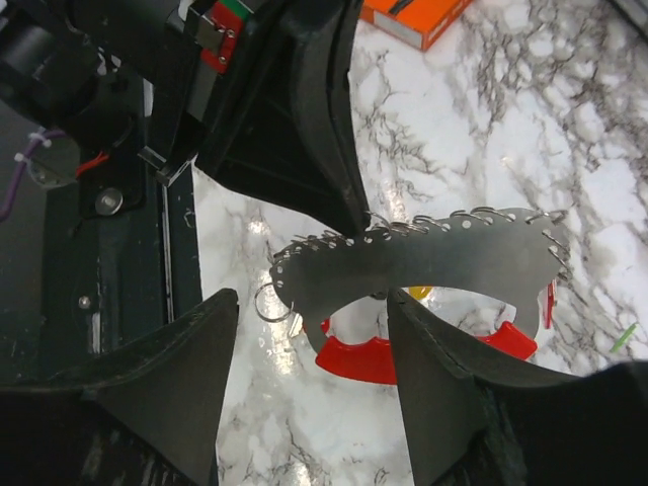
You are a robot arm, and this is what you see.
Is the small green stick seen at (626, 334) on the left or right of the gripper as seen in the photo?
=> Right, no doubt.
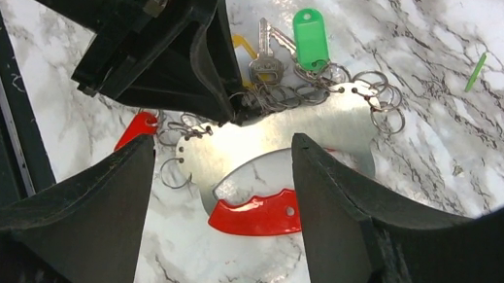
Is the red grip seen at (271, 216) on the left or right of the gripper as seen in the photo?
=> Right, no doubt.
